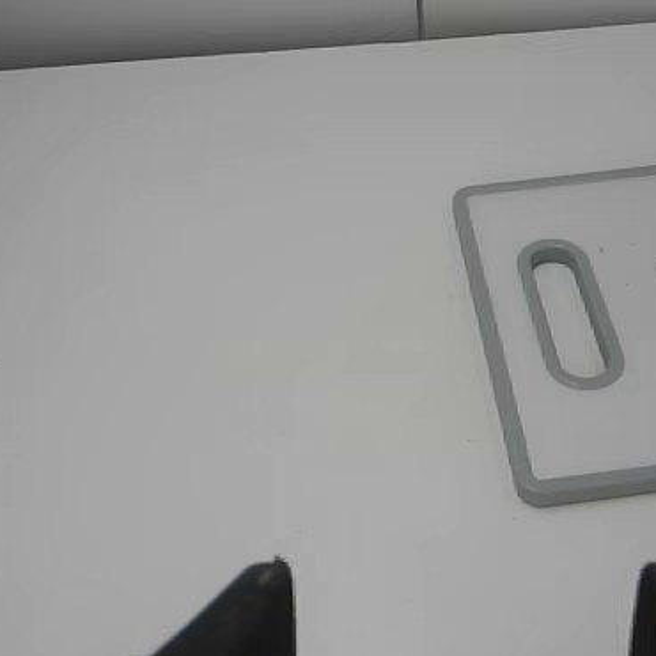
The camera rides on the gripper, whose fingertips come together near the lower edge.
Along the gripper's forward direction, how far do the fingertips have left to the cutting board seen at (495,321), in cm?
34.7 cm

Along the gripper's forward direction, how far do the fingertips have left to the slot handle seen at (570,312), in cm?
35.5 cm

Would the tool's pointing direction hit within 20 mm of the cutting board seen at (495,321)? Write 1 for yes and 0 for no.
0

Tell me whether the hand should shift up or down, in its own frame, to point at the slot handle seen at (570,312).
down

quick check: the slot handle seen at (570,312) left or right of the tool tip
right

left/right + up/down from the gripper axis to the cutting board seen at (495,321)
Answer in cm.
right: 2.2 cm and down: 5.0 cm

